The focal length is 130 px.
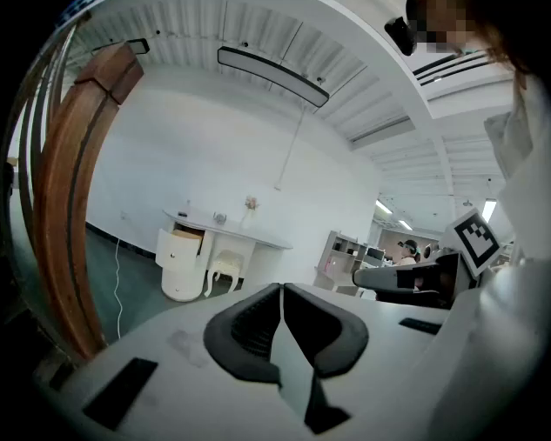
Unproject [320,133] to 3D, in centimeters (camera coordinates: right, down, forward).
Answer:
(65.4, -127.0, 164.6)

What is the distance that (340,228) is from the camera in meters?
1.933

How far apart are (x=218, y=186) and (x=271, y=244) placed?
0.886 metres

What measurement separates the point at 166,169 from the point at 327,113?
7.232ft

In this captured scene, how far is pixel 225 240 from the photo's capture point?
1.441 m

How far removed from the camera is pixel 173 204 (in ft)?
4.093

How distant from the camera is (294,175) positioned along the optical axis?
63.30 inches

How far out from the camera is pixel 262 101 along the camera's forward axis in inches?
53.36

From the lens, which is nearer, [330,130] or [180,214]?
[180,214]

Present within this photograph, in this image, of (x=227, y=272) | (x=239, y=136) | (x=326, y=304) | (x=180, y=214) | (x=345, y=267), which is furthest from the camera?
(x=345, y=267)

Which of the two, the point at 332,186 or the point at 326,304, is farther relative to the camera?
the point at 332,186

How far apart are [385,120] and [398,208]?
355.5 cm

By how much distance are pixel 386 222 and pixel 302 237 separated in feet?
15.351

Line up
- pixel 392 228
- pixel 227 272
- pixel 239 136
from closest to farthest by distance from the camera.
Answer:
pixel 227 272
pixel 239 136
pixel 392 228

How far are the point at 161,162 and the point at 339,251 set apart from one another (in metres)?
2.578

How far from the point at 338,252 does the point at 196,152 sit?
2278mm

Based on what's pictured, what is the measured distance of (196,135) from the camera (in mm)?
1209

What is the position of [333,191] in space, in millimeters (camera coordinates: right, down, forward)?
(857, -424, 1813)

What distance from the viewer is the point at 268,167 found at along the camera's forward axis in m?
1.503

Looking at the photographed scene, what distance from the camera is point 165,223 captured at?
1242 millimetres

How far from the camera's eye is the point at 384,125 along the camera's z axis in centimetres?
123.5

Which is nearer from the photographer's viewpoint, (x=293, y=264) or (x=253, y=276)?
(x=253, y=276)

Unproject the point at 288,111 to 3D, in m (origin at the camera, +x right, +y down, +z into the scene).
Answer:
(0.171, -1.476, 1.472)
